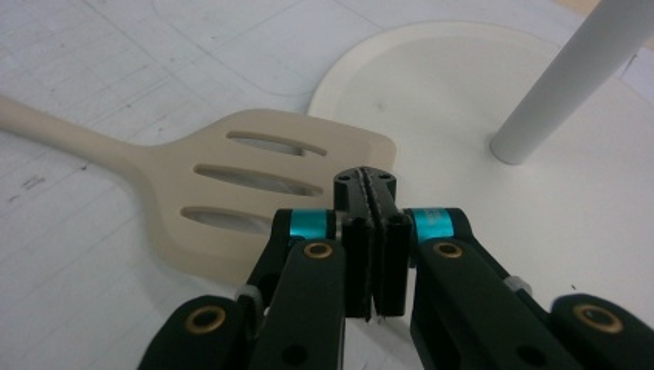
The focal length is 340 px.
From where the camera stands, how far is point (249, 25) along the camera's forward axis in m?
0.218

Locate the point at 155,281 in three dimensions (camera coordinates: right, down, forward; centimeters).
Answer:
(-6.9, 3.9, 13.3)

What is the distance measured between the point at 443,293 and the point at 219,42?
203 mm

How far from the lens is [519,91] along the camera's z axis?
19.0 centimetres

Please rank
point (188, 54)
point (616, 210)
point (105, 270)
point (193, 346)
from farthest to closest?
point (188, 54) > point (616, 210) > point (105, 270) > point (193, 346)

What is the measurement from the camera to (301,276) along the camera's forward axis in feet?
0.206

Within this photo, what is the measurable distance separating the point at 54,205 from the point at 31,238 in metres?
0.015

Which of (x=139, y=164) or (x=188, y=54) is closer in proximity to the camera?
(x=139, y=164)

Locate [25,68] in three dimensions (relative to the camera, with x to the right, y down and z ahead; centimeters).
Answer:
(-16.7, -6.4, 18.4)

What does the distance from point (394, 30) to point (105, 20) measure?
0.181 m

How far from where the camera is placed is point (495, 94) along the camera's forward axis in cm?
18.7

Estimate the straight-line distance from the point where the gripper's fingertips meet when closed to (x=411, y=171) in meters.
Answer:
0.055

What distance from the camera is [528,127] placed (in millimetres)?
145

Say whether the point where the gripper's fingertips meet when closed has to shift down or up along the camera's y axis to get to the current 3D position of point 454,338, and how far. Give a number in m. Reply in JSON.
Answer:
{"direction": "down", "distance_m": 0.020}

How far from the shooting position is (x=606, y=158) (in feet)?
0.562

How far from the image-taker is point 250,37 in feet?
0.696

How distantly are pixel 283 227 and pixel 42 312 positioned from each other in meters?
0.110

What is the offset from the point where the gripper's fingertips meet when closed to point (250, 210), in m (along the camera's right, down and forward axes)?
(-0.040, 0.004, 0.025)

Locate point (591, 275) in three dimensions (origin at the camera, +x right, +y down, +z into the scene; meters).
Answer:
(0.111, 0.038, 0.139)

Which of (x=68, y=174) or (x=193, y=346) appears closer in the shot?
(x=193, y=346)

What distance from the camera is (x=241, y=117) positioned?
168 millimetres

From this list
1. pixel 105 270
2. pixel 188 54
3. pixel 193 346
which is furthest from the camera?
pixel 188 54

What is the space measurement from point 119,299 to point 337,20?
20.5 centimetres

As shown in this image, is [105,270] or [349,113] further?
[349,113]

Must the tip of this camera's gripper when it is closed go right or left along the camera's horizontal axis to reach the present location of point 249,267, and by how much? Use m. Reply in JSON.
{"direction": "left", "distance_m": 0.036}

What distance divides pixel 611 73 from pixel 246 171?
14.6 cm

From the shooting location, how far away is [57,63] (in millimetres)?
188
